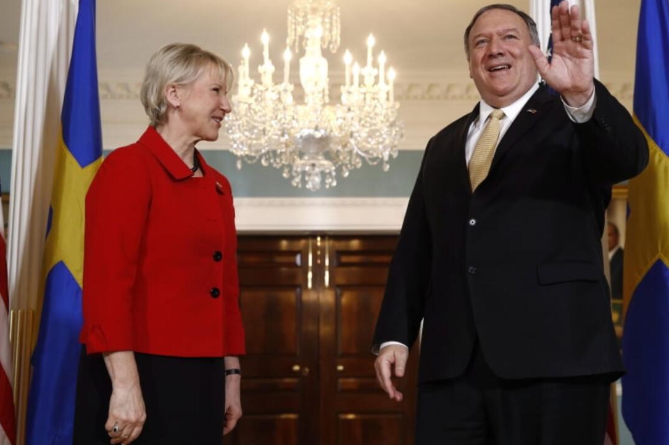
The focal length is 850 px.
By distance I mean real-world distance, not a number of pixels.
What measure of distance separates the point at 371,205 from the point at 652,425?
418 centimetres

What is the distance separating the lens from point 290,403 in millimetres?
6459

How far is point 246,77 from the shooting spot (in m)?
4.67

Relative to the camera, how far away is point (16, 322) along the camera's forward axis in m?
2.66

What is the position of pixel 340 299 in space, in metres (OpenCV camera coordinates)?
(0.05, 0.60, 6.58)

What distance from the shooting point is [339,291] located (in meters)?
6.59

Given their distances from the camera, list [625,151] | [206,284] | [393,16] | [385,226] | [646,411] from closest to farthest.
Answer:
[625,151], [206,284], [646,411], [393,16], [385,226]

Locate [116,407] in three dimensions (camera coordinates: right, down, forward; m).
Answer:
(-0.43, 0.36, 1.67)

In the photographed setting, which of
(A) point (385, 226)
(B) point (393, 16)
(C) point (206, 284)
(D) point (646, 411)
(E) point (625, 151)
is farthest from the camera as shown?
(A) point (385, 226)

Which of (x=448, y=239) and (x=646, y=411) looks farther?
(x=646, y=411)

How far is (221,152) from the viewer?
644 cm

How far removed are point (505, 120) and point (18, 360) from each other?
1691 millimetres

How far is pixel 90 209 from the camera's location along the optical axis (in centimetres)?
182

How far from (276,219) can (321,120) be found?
1832 mm

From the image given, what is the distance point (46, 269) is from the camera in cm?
257

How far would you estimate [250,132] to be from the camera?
4718 millimetres

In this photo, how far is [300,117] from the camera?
15.1 feet

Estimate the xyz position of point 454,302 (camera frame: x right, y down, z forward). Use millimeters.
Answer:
(254, 169, 1787)

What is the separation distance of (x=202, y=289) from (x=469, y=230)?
0.59 m

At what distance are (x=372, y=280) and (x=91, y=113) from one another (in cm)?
412

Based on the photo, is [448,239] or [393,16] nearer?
[448,239]

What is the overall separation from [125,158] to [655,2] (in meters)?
1.77

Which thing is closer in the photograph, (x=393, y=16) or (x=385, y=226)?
(x=393, y=16)
